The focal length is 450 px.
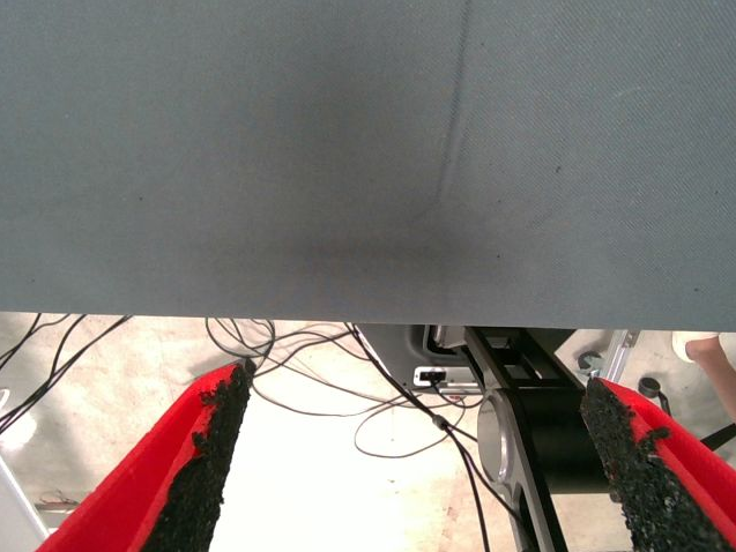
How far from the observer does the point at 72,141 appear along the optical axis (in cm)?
17.6

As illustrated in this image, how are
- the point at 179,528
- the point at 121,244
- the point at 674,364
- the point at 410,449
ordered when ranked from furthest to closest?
the point at 410,449 > the point at 674,364 > the point at 121,244 > the point at 179,528

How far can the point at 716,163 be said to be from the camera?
18.8cm

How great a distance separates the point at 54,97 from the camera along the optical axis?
167mm

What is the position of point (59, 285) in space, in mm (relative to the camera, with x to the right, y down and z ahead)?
(-144, 5, 210)

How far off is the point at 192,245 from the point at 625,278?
0.207 meters

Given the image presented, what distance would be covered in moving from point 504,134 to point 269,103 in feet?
0.304

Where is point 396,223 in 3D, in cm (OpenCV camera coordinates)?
(1.3, -2.3, 19.9)

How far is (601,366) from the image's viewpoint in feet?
4.639

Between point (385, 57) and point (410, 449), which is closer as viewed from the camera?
point (385, 57)

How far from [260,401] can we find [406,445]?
22.07 inches

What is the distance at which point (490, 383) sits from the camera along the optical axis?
64.1 centimetres

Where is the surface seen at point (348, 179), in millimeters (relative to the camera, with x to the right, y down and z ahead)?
(-8, -40, 187)

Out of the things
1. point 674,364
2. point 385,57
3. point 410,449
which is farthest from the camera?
point 410,449

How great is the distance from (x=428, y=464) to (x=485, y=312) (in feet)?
5.424

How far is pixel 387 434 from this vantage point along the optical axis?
161.5 centimetres

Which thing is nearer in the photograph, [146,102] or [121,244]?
[146,102]

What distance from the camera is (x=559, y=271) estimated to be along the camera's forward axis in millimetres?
216

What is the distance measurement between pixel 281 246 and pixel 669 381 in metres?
1.709

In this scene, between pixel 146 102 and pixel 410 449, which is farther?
pixel 410 449

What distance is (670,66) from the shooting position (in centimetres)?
16.7

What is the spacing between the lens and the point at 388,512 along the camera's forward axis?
1.886 metres

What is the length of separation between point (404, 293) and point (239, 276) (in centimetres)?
7.9
